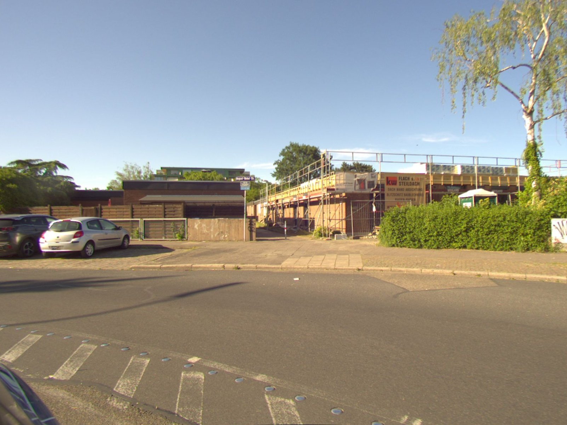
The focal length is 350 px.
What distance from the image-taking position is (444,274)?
8.07m

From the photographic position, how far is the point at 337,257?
11.1 meters

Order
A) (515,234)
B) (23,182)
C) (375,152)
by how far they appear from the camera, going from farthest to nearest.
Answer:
(23,182) → (375,152) → (515,234)

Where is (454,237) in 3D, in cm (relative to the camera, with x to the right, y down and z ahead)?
(628, 88, 1272)

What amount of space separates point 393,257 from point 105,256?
34.9 ft

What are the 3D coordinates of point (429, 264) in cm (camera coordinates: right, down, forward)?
(392, 135, 930)

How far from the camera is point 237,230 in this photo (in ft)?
60.0

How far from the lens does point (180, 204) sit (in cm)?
2081

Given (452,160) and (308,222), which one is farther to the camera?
(308,222)

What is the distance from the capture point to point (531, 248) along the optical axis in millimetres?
11496

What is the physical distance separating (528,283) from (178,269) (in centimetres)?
867

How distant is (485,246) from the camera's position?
476 inches

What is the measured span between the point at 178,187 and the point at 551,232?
19897mm

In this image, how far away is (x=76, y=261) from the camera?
41.1 ft

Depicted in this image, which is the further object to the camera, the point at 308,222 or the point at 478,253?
the point at 308,222

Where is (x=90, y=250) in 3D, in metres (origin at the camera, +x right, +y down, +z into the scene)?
(-7.38, 1.43, 13.93)

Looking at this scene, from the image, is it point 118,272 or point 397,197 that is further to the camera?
point 397,197

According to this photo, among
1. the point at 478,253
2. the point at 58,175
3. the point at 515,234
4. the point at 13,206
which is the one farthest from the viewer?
the point at 58,175

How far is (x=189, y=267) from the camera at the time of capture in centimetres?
1070

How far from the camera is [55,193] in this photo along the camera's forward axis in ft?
90.5

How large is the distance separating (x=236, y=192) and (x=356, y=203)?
861cm

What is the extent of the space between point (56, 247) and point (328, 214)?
1414 centimetres

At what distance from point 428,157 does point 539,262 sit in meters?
11.3
